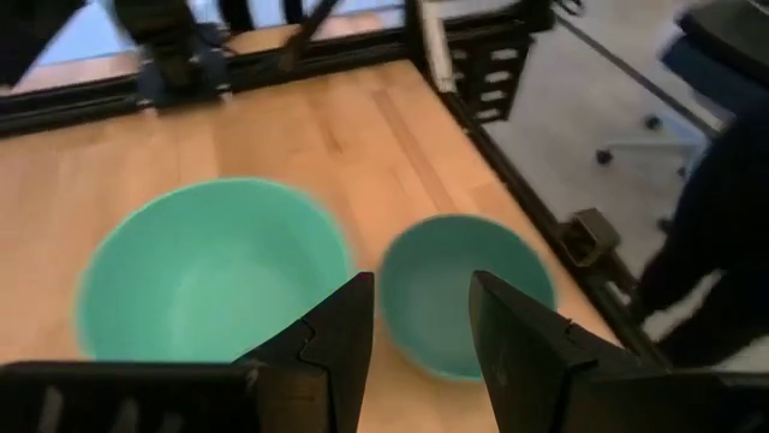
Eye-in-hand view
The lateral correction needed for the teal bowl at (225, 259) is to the left.
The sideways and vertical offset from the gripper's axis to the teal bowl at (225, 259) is 5.6 in left and 3.2 in down.
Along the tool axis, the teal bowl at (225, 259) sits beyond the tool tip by 7.4 in.
